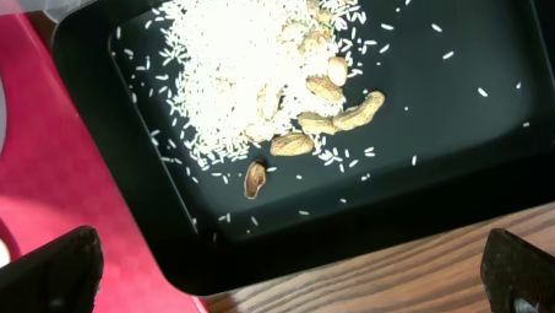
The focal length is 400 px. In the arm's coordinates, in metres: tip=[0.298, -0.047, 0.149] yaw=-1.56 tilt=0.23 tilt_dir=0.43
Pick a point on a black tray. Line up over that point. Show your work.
Black tray: pixel (498, 167)
Going straight down, the gripper lands at: (316, 103)
Offset right in the picture ≈ 0.112 m
Offset up in the picture ≈ -0.036 m
Picture right, in the arm's axes = (cos(yaw), sin(yaw)) = (cos(-1.56), sin(-1.56)) = (0.011, -1.000)
Picture up, in the arm's axes = (-sin(yaw), cos(yaw)) = (1.000, 0.011)
Move = offset right × picture right + offset up × picture up = 0.112 × (0.011, -1.000) + (-0.036) × (1.000, 0.011) = (-0.035, -0.112) m
Target = tip + move = (0.298, -0.047) + (-0.035, -0.112) = (0.263, -0.159) m
Length of the move = √((-0.035)² + (-0.112)²) = 0.117 m
Lined up before moving (within 0.02 m)? 0.117 ≥ 0.02, so no
